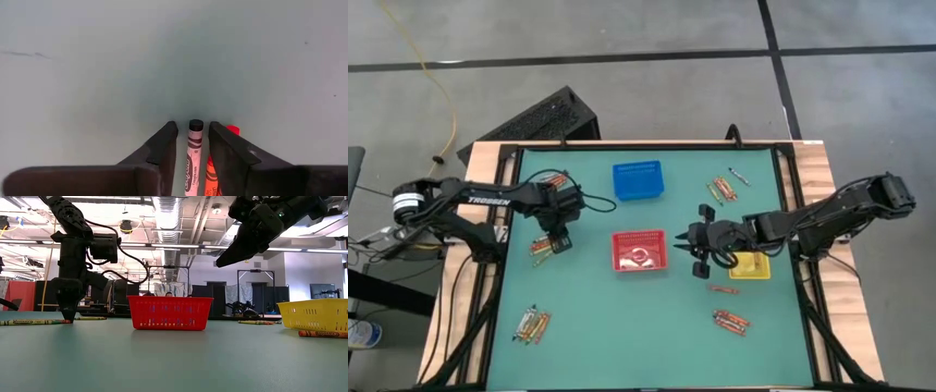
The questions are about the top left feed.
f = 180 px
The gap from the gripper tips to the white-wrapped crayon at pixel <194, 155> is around 0.6 inches.
